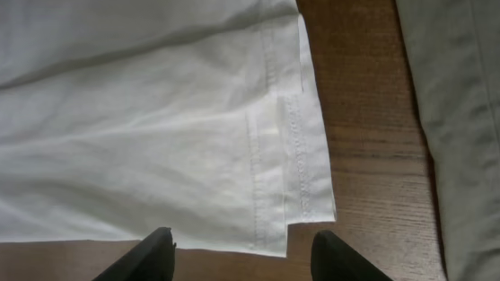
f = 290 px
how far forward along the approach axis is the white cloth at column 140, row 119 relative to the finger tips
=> approximately 12.3cm
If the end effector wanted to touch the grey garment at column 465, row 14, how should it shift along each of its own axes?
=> right by 10.9cm, up by 6.7cm, forward by 8.3cm
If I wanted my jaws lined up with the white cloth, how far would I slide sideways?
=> left by 7.4cm
